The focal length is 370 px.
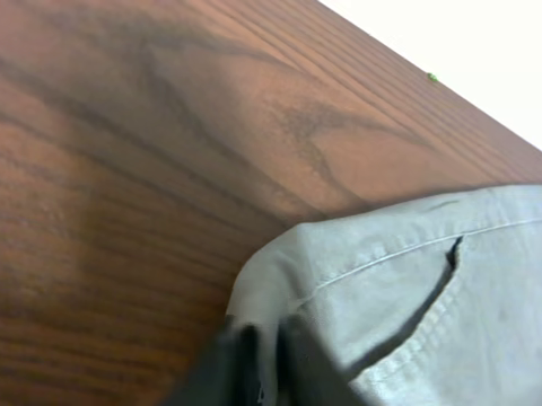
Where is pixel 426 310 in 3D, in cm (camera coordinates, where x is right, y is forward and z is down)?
(7.9, 18.8, 5.5)

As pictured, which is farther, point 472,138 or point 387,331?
point 472,138

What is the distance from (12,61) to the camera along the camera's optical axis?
0.128 meters

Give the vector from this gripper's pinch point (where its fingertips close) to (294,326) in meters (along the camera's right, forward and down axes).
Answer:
(0.008, -0.013, -0.006)

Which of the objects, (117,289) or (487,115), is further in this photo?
(487,115)

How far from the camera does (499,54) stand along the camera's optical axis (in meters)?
0.242

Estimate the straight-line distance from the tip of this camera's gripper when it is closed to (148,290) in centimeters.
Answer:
5.0

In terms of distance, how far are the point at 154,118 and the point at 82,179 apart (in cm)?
3.8

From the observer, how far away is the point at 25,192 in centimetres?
11.7

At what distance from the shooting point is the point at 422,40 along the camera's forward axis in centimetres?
24.2

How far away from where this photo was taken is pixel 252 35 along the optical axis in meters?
0.192

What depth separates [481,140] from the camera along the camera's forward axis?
27.6 centimetres

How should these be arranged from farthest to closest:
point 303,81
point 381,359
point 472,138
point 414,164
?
point 472,138
point 414,164
point 303,81
point 381,359

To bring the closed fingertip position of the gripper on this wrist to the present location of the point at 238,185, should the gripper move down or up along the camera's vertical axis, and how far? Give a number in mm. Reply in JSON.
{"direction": "up", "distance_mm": 41}

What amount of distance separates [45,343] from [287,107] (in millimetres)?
143

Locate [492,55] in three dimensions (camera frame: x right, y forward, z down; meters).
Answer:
(0.147, 0.244, -0.098)

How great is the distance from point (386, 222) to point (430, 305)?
4.9cm

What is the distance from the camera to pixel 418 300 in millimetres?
188

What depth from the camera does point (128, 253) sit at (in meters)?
0.127

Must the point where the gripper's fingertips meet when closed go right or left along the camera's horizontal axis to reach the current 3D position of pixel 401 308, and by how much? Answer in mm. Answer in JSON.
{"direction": "right", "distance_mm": 67}

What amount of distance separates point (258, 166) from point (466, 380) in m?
0.152

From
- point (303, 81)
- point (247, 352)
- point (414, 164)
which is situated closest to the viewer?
point (247, 352)

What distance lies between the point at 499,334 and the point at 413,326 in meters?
0.071

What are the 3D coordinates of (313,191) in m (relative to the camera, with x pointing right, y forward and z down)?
(0.020, 0.178, -0.006)

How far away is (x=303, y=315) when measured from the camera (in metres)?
0.151

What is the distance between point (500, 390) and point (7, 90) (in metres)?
0.268
